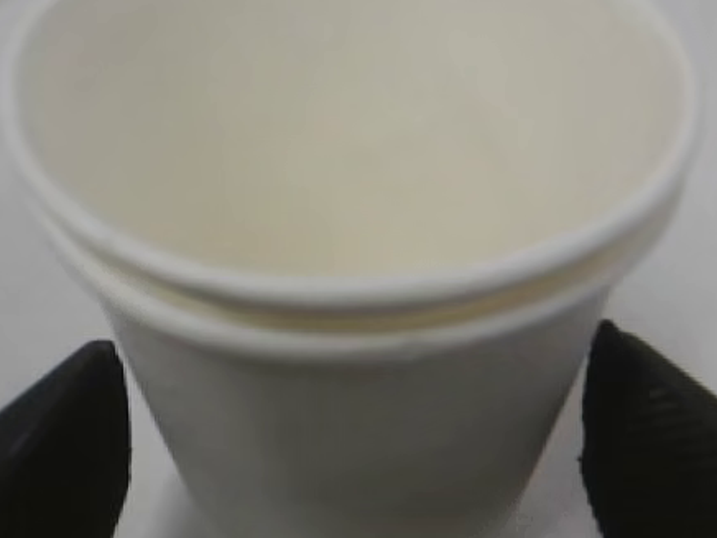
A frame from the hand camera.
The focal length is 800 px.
1. Out of point (173, 497) and point (704, 83), which is closer in?
[1] point (704, 83)
[2] point (173, 497)
[2]
2. Between point (173, 497) and point (704, 83), how far is it?
[1] 0.395 m
[2] 0.196 m
[3] 0.796 m
[4] 1.607 m
[2]
3. Which is the more faraway one, point (703, 74) or point (630, 357)?
[1] point (703, 74)
[2] point (630, 357)
[1]
4. Report the depth value at point (25, 430).
[1] 0.045 m
[2] 0.090 m
[2]
